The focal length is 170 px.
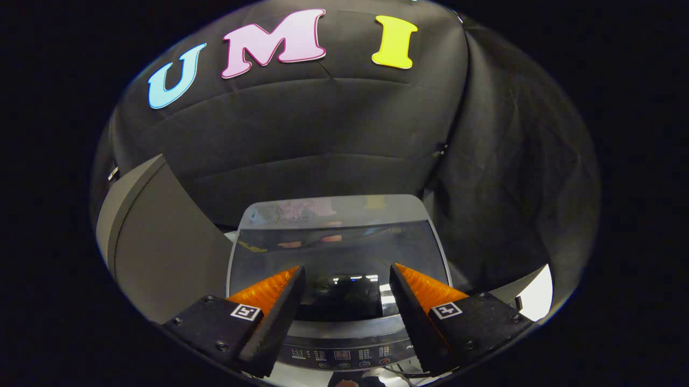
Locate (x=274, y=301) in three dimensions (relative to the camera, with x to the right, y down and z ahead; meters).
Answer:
(-0.049, 0.079, 0.084)

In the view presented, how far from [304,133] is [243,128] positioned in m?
0.248

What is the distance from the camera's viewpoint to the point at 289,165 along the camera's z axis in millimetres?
708

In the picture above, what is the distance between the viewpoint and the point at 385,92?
522 mm

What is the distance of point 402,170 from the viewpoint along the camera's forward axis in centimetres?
85.1

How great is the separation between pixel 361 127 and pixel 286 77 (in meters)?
0.373

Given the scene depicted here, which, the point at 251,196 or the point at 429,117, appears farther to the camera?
the point at 251,196

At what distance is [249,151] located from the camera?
1.982 ft

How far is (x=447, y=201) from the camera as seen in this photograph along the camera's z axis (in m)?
0.843

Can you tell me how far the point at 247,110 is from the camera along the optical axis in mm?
469

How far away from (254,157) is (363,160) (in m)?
0.475

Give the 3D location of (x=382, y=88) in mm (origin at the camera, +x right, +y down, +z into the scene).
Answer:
(124, -455, 510)

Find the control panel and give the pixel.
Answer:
[345, 355]

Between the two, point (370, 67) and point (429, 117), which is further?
point (429, 117)

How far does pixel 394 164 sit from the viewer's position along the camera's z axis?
0.811m

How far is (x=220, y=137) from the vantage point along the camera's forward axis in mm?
509

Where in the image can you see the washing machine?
(345, 332)

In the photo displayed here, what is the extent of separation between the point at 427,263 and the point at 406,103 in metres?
0.641

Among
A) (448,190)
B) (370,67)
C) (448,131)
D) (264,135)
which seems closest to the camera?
(370,67)
